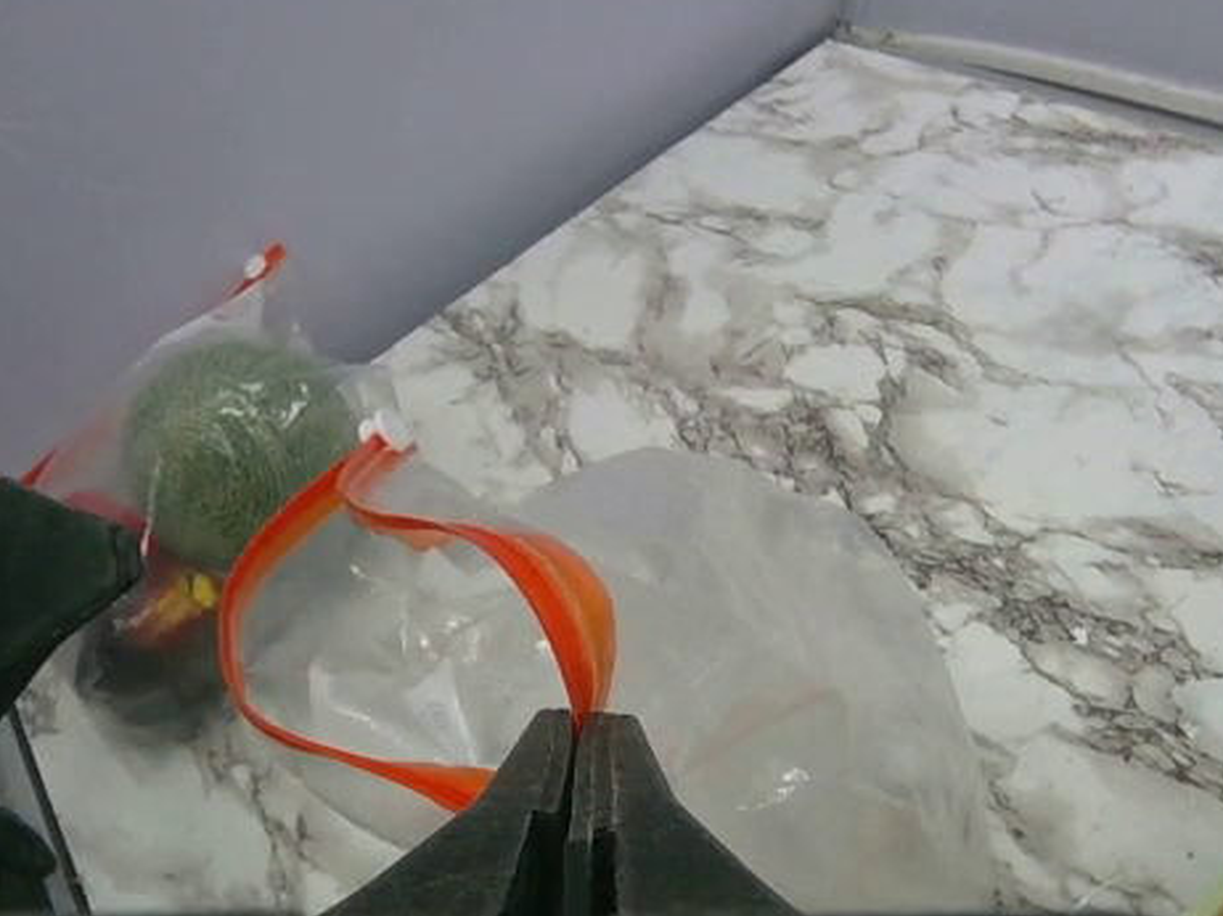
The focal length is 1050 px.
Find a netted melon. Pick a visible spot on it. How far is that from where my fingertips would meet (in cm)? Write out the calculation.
Where the fingertips would meet: pixel (581, 731), depth ≈ 14.9 cm
Netted melon: pixel (239, 419), depth ≈ 50.0 cm
Forward = object depth - fingertip depth = 50.0 - 14.9 = 35.1 cm
Right of the fingertips ≈ -18.1 cm
Down from the fingertips ≈ -10.7 cm
Distance = √(forward² + right² + down²) = √(35.1² + (-18.1)² + (-10.7)²) = 40.9 cm
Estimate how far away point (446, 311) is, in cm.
68.7
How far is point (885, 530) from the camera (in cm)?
47.4
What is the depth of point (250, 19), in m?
0.569
